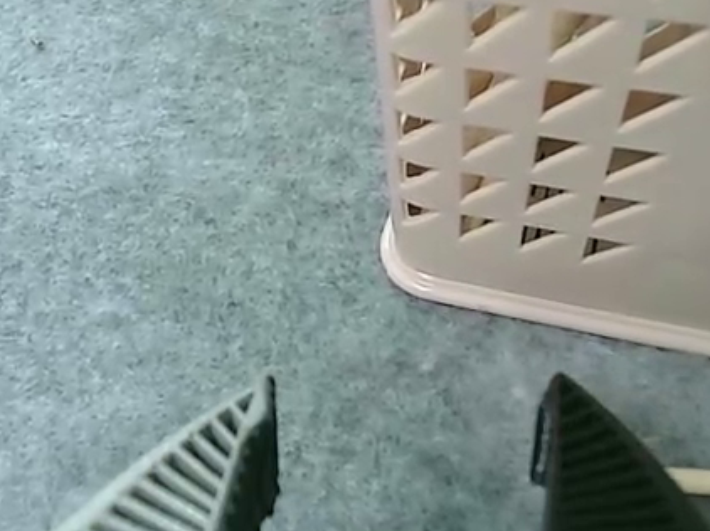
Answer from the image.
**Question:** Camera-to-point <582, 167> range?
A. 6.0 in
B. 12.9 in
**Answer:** A

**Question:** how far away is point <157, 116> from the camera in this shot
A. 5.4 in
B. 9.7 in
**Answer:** B

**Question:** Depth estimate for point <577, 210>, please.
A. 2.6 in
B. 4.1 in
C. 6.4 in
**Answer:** C

